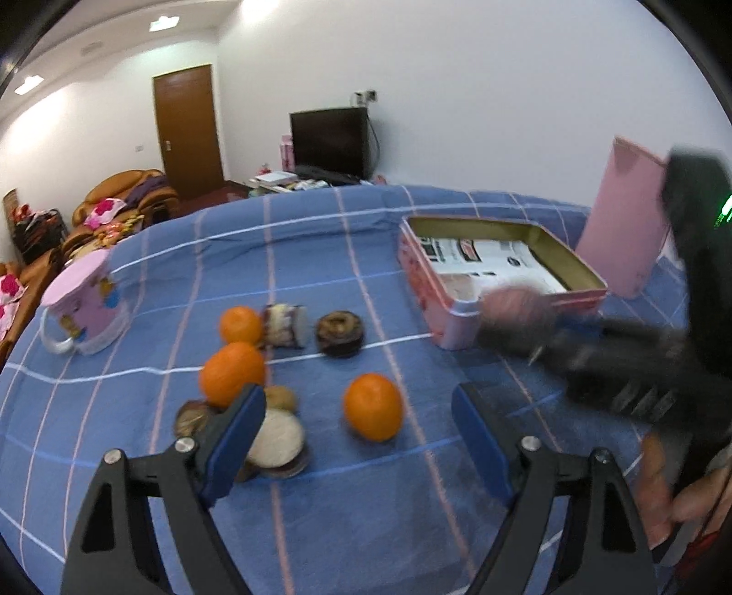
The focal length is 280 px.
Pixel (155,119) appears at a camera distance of 2337 mm.
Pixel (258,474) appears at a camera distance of 136 mm.
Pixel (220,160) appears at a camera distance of 3425 mm.
